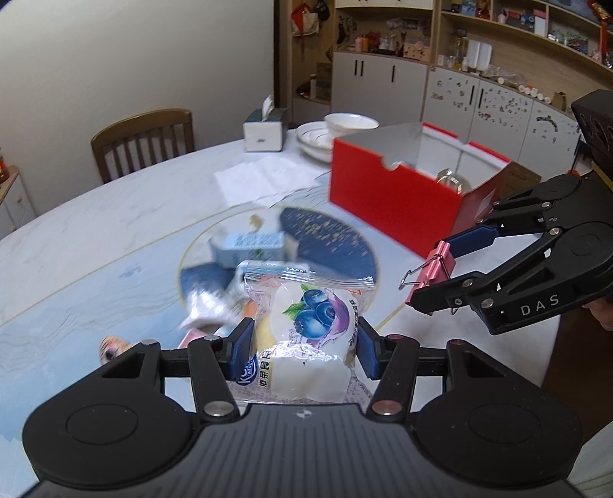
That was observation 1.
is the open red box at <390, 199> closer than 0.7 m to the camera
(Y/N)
Y
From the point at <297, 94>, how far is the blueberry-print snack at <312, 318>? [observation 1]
3.296 m
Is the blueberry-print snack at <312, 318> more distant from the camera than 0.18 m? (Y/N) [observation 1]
N
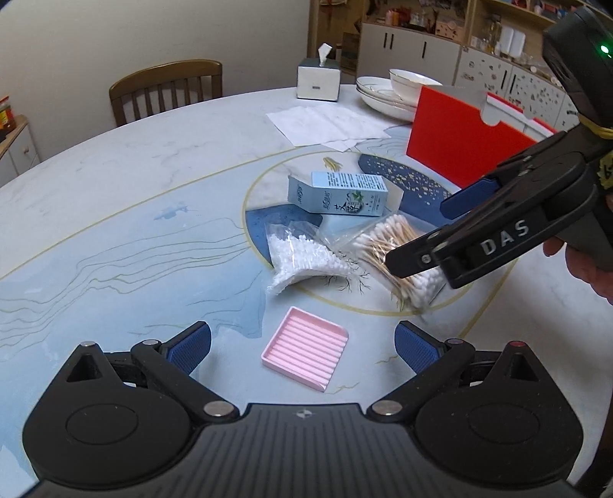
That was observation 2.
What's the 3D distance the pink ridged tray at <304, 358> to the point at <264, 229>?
0.124 m
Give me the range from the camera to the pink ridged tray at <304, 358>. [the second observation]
0.167 m
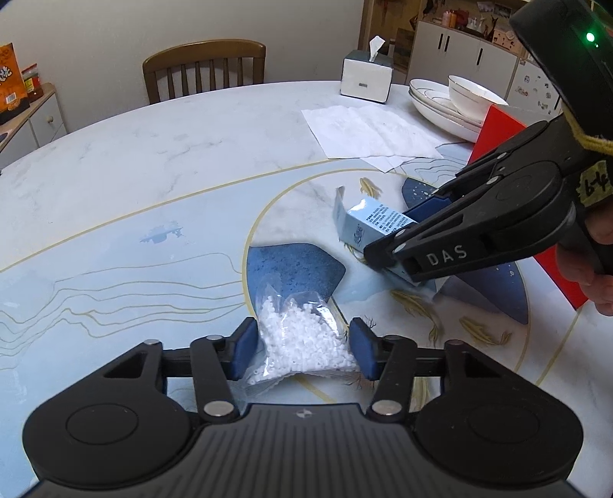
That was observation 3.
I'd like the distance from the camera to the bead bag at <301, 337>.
0.139 m
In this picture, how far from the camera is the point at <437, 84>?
0.445 m
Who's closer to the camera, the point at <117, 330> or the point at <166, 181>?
The point at <117, 330>
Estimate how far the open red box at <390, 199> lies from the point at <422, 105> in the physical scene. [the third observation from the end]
1.975 m
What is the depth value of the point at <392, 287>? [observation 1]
0.322 m
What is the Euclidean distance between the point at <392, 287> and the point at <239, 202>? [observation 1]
0.276 m
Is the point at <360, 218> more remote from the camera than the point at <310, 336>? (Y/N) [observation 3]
Y
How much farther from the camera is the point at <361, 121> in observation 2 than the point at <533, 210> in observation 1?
0.302 m
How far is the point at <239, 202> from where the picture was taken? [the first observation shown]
0.453 m
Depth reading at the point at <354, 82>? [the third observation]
0.431 m
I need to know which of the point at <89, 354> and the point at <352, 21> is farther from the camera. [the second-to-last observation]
The point at <352, 21>
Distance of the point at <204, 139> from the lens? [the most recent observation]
0.318 m
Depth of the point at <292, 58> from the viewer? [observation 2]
1.150 m
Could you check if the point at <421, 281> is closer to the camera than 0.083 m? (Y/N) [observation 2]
N
